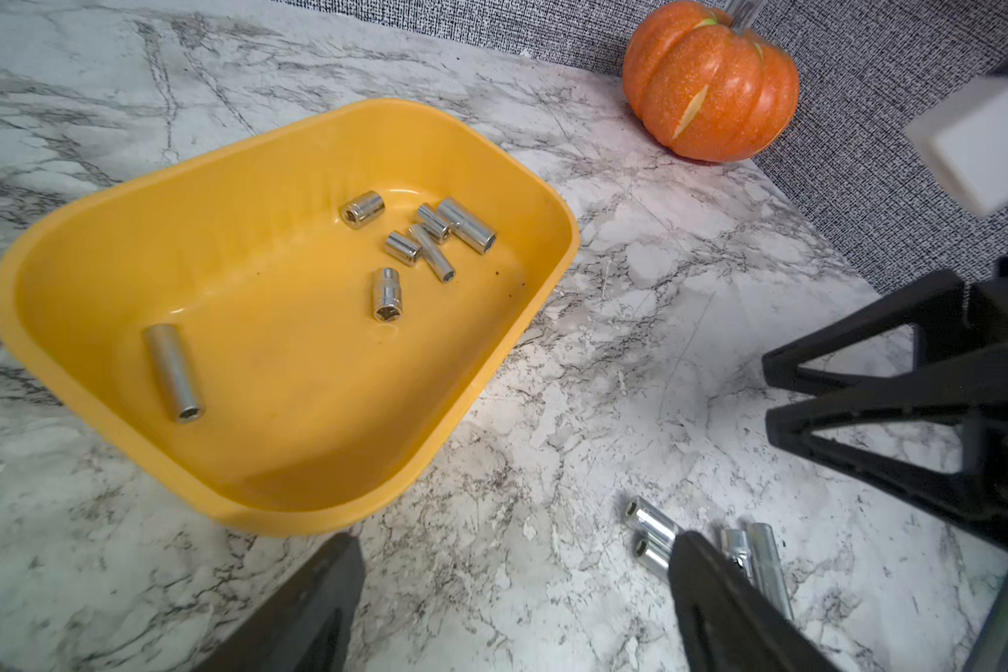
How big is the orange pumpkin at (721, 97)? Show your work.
Actual size ≈ 20.3 cm
Opposite edges: (631, 37), (777, 134)
Size in the image = √((777 - 631)² + (134 - 37)²) = 175 px
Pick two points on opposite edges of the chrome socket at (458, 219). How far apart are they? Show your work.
Actual size ≈ 4.6 cm
Opposite edges: (439, 204), (491, 245)
Size in the image = √((491 - 439)² + (245 - 204)²) = 66 px
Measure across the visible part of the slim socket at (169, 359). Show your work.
Actual size ≈ 4.5 cm
Opposite edges: (157, 324), (190, 421)
Size in the image = √((190 - 157)² + (421 - 324)²) = 102 px
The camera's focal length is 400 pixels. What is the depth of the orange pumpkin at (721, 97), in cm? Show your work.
Depth = focal length · actual size / size in the image = 400 · 20.3 / 175 = 46.4 cm
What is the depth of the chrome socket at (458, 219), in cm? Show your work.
Depth = focal length · actual size / size in the image = 400 · 4.6 / 66 = 27.9 cm
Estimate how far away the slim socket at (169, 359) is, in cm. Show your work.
Depth = focal length · actual size / size in the image = 400 · 4.5 / 102 = 17.6 cm
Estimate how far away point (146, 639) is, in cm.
13.4
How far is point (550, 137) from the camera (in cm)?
41.3
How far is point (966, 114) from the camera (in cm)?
11.5
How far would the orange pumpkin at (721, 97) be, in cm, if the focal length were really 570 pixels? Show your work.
Depth = focal length · actual size / size in the image = 570 · 20.3 / 175 = 66.1 cm
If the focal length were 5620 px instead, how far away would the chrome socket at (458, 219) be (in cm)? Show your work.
Depth = focal length · actual size / size in the image = 5620 · 4.6 / 66 = 391.7 cm
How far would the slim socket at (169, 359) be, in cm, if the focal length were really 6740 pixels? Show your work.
Depth = focal length · actual size / size in the image = 6740 · 4.5 / 102 = 297.4 cm
